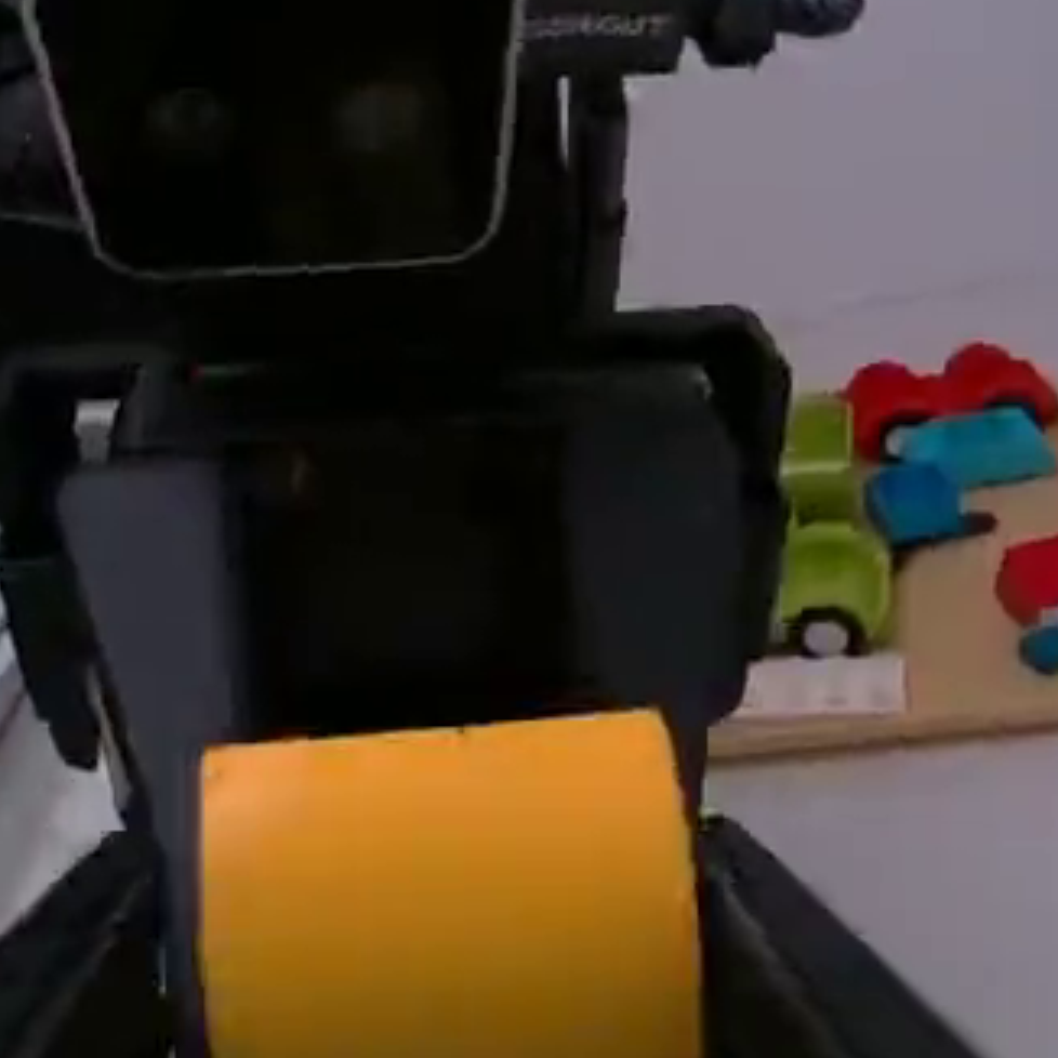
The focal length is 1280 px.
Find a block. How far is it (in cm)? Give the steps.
Position in the image: (452, 887)
Edge pixels: (196, 978), (698, 948)
Size in pixels = √((698 − 196)² + (978 − 948)²) = 503 px
Actual size ≈ 3.1 cm
Depth = focal length × actual size / size in pixels = 1280 × 3.1 / 503 = 7.9 cm
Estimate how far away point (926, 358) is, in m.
0.717
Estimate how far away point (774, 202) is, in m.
0.775
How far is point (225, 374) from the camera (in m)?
0.148
